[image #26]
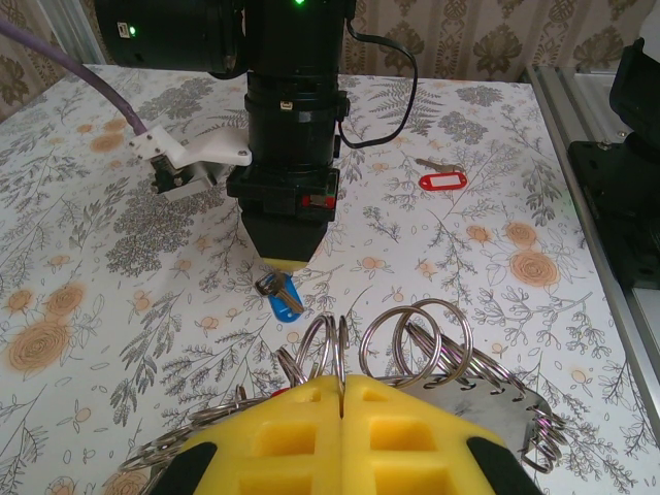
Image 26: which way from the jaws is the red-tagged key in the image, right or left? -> right
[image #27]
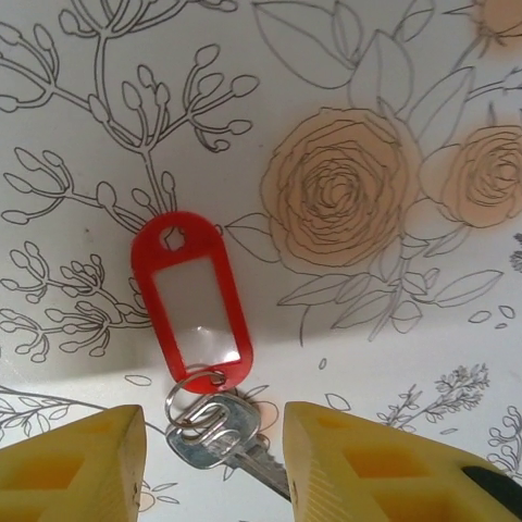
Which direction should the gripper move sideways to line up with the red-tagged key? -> left
